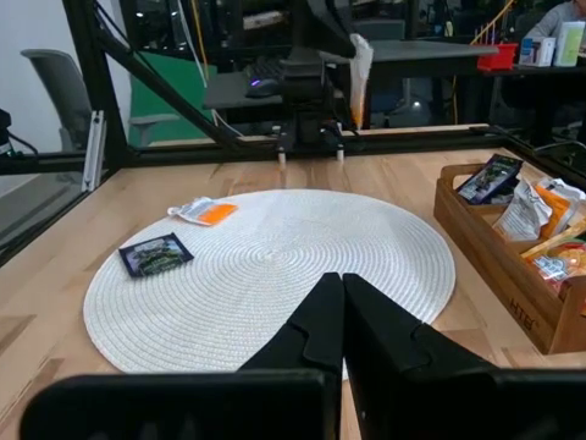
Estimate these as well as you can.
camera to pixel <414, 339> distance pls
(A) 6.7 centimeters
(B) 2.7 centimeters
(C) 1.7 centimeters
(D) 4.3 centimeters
A
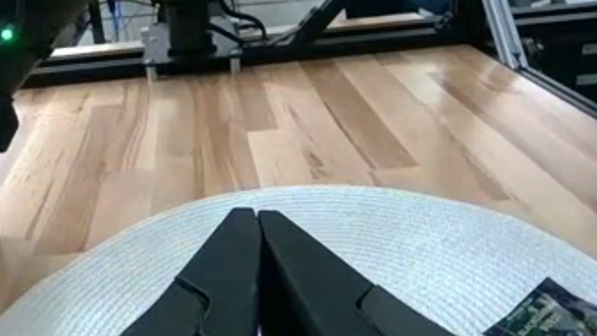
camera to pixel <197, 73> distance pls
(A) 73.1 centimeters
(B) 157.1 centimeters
A
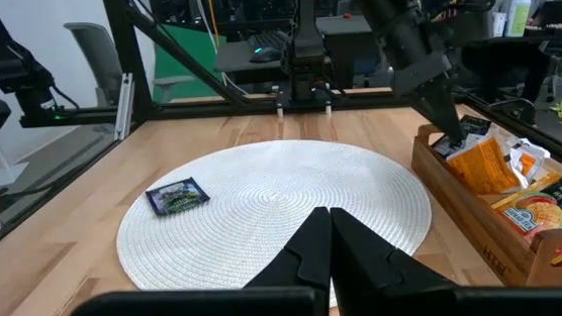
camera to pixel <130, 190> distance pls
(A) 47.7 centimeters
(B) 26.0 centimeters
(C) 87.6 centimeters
A
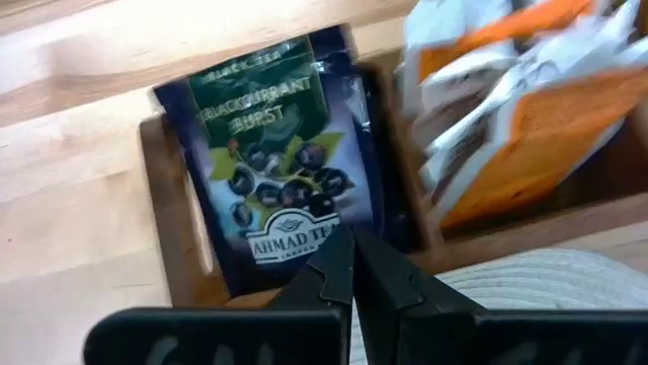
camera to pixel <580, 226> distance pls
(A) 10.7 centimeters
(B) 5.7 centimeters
A
